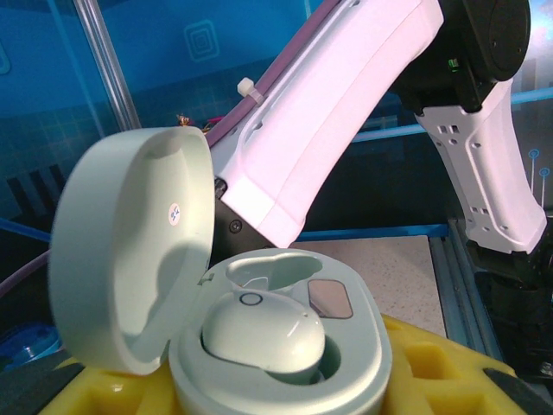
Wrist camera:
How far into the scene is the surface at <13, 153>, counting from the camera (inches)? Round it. Maybe 25 in.
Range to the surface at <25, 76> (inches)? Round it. 26 in, roughly.
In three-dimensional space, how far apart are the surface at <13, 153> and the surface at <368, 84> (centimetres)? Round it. Roughly 70 cm.
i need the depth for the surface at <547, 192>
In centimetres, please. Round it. Roughly 63 cm.
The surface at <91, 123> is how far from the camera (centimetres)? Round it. It's 79 cm away.
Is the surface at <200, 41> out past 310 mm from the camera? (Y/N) Y
